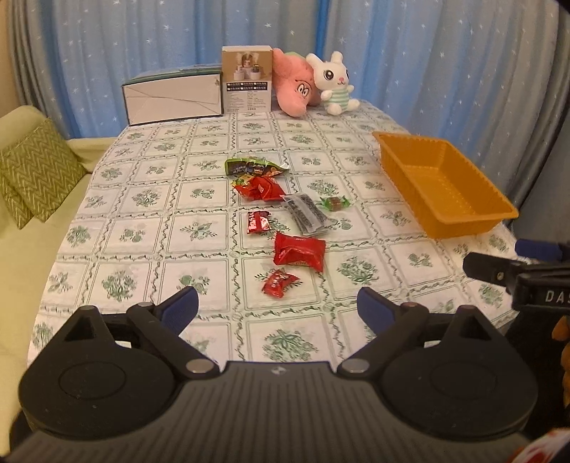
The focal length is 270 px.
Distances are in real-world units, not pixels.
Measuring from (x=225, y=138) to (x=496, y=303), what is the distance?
60.5 cm

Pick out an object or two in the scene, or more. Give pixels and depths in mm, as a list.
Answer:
- foil-wrapped snacks (298,250): 309 mm

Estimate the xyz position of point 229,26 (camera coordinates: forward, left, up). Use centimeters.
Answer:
(74.9, 17.4, 71.6)

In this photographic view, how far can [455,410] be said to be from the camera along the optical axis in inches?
1.45

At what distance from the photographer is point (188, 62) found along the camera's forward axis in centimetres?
85.4

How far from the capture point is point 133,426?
0.036 meters

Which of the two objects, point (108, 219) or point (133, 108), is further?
point (133, 108)

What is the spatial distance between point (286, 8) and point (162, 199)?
0.747 m

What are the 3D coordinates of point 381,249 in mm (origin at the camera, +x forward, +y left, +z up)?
(352, -144, -34)

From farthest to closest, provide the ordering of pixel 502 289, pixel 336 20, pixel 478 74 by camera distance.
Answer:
pixel 478 74 > pixel 336 20 > pixel 502 289

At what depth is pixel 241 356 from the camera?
0.241m

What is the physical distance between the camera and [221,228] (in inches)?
14.52

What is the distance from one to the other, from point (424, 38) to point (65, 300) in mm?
1230

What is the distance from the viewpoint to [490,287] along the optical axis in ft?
0.975

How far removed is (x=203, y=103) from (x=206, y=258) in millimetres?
488

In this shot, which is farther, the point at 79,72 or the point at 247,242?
the point at 79,72

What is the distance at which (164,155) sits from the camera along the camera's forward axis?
507 millimetres

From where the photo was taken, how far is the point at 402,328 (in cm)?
7.5
